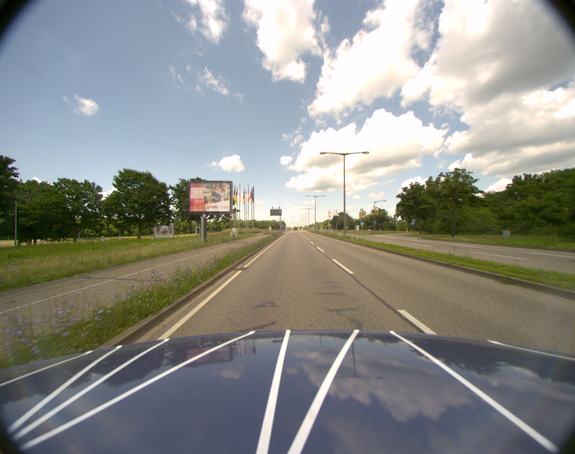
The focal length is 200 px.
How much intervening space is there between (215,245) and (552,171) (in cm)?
6509

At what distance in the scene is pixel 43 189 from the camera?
129 feet

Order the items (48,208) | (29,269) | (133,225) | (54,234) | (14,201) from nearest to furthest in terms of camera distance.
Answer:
(29,269) → (14,201) → (48,208) → (133,225) → (54,234)

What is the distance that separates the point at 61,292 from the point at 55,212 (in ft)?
149

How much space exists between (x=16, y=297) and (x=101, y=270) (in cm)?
241

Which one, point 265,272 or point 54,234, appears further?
point 54,234

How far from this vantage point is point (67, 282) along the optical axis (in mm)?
5772

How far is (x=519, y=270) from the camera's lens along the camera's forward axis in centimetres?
704

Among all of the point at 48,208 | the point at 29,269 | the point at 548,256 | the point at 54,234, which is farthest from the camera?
the point at 54,234

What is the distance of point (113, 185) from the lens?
37.2 metres

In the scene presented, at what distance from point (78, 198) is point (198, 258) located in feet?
134

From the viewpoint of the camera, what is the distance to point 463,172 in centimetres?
2448

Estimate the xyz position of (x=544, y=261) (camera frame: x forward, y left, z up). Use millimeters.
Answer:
(9304, -11775, -1473)

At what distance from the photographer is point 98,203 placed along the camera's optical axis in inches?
1474

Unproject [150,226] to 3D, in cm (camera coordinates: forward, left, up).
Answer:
(4384, 2990, 69)

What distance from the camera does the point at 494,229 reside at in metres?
27.2

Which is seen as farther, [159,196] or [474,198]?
[159,196]

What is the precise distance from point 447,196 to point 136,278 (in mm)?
31368

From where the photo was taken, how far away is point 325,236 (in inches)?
1201

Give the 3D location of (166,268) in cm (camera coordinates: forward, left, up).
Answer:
(782, 473, -153)

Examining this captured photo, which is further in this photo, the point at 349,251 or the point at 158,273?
the point at 349,251

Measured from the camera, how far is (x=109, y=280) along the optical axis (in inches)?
237

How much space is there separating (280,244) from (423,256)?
43.2 feet
